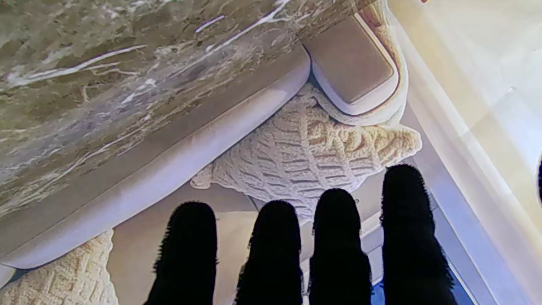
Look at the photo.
Determine the additional camera distance of the spot at x=486, y=256 over the spot at x=139, y=5. Use millimetres. Reply in plain English.

Roughly 188 mm.

Find the depth of the spot at x=202, y=33. Use millimetres. Reply in plain English.

Close to 321 mm.

The spot at x=474, y=165 and the spot at x=166, y=157: which of them is farther from the lens? Reply in plain English.

It's the spot at x=166, y=157.

